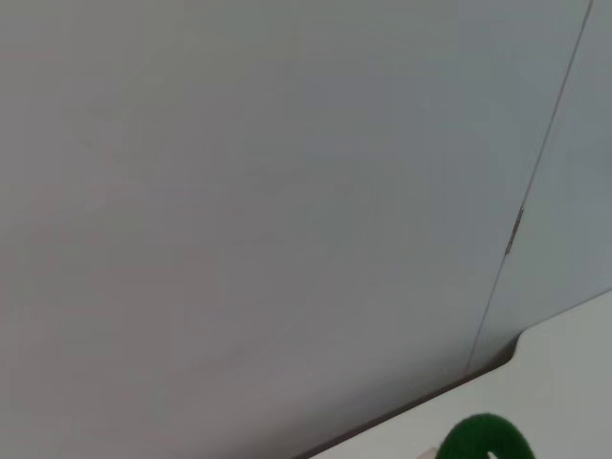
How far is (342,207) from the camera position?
0.351 meters

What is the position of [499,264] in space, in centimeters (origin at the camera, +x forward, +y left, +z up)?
(48.6, -16.6, -2.7)

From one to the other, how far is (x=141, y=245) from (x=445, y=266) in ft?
0.804

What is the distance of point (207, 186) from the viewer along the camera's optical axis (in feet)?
0.958

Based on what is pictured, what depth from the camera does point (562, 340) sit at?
0.568 m

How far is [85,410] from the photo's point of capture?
33.1 centimetres

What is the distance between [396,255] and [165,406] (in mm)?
181

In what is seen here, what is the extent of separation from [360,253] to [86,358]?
0.177 m

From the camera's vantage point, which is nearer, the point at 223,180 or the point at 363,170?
the point at 223,180

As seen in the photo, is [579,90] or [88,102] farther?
[579,90]

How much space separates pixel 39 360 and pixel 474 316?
1.165 ft

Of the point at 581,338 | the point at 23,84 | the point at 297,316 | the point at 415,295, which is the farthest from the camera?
the point at 581,338

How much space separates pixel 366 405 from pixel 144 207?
297 millimetres

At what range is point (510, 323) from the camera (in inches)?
21.81

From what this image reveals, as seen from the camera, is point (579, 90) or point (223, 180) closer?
point (223, 180)

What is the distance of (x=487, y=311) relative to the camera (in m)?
0.518

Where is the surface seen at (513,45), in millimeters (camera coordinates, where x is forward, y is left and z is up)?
(355, -129, 113)

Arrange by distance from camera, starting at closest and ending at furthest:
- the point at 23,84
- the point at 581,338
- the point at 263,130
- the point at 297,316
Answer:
the point at 23,84 → the point at 263,130 → the point at 297,316 → the point at 581,338

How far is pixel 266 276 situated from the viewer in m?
0.349

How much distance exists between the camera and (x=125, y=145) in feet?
0.850

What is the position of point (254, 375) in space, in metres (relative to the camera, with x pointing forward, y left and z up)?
(0.394, 0.030, -0.097)

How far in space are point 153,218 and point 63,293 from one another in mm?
56

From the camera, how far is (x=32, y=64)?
0.224 metres
